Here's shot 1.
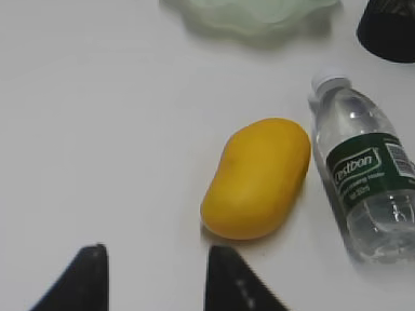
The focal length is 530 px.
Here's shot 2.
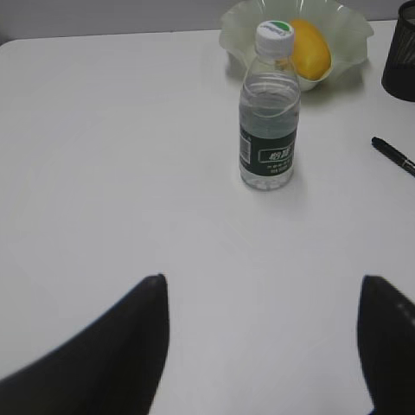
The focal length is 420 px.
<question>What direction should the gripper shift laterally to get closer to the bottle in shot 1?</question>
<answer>right</answer>
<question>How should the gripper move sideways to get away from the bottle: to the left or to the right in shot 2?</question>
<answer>left</answer>
